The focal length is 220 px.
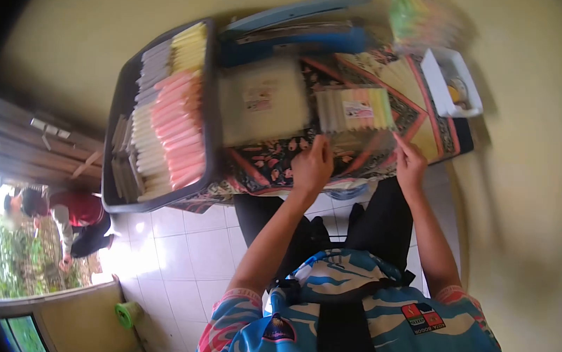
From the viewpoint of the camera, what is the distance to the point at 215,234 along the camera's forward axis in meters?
1.230

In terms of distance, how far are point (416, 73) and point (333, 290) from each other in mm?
604

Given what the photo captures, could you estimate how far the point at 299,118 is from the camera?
506 mm

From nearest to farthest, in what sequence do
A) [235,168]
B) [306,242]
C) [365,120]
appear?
1. [365,120]
2. [235,168]
3. [306,242]

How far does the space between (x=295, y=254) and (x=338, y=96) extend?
538mm

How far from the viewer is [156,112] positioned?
39.9cm

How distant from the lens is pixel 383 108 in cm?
45.0

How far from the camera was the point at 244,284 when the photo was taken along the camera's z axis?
38.1 cm

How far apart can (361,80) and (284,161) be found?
297 millimetres

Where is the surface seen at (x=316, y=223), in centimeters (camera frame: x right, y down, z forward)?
(17.0, 22.7, 100.6)

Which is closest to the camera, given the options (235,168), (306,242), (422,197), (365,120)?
(422,197)

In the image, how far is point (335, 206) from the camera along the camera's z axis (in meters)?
1.137

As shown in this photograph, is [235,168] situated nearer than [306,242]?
Yes

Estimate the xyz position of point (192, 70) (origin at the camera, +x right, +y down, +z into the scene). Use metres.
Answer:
(-0.204, -0.237, 0.414)

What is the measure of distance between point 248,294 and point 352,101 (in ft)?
1.538

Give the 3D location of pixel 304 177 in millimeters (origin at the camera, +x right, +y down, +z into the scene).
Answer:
(47, 3, 428)

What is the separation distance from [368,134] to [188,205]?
58.2 centimetres

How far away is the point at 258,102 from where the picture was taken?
52.9cm

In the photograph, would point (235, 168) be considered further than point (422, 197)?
Yes

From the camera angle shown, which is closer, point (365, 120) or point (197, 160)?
point (197, 160)

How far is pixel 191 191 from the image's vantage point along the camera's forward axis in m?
0.378

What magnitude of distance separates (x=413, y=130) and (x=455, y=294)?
1.297ft

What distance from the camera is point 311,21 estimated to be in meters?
0.444
